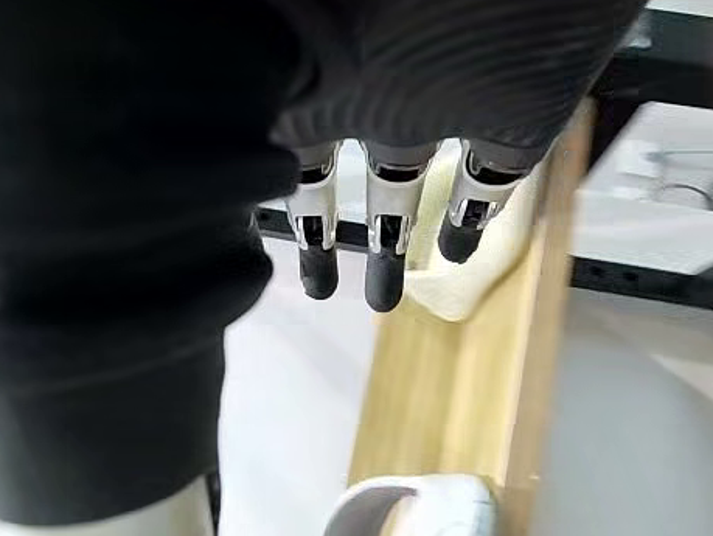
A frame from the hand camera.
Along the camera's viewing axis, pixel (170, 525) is 0.058 meters out.
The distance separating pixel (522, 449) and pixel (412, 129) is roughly 0.170 meters.
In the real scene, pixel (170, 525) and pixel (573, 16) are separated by 0.083 meters, point to point.
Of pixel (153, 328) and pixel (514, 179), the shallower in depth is pixel (153, 328).
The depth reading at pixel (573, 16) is 0.061 meters.
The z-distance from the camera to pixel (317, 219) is 0.144 meters.
